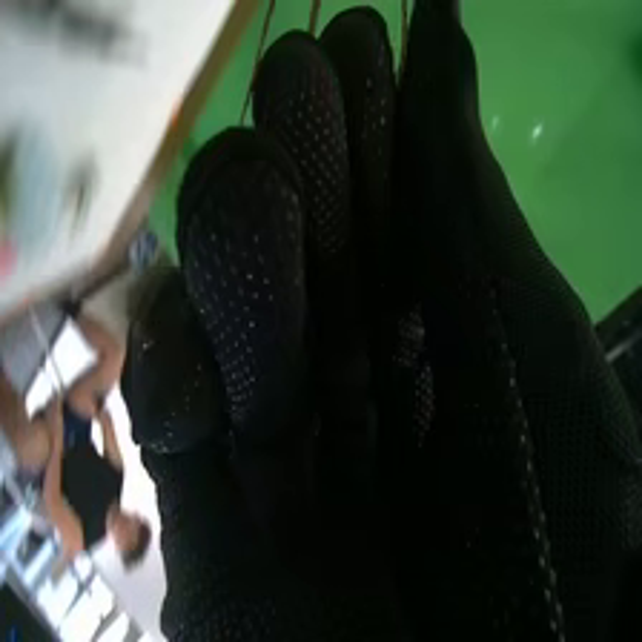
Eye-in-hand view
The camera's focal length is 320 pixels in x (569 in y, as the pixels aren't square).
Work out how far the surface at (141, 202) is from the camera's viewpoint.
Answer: Around 436 mm.
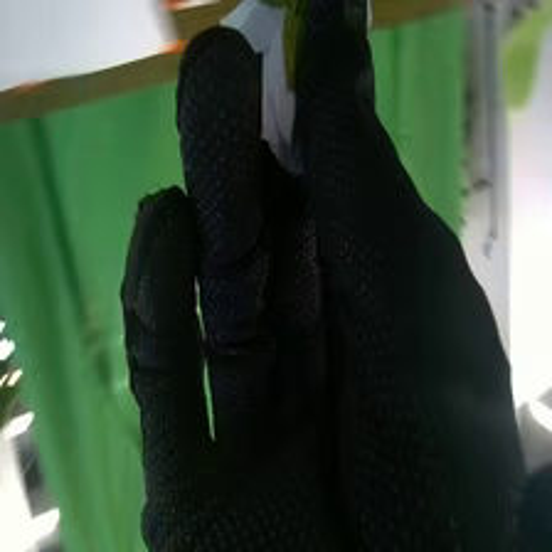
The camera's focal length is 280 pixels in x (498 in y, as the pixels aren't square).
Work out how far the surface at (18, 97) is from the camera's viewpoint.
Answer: Around 273 mm.
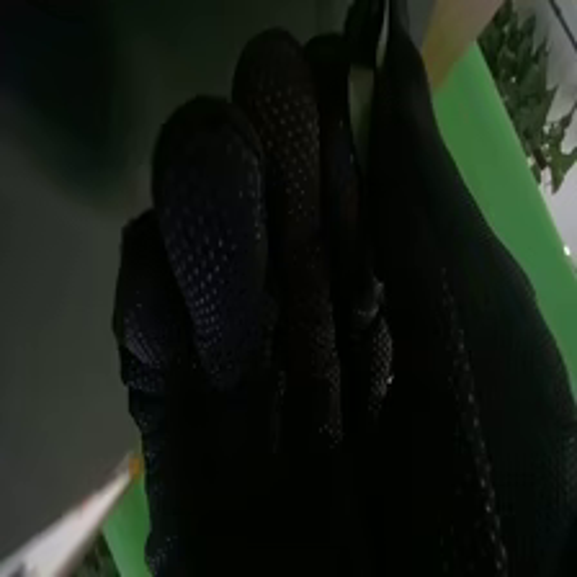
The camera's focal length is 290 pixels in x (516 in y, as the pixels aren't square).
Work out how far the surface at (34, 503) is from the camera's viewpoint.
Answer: Around 218 mm.
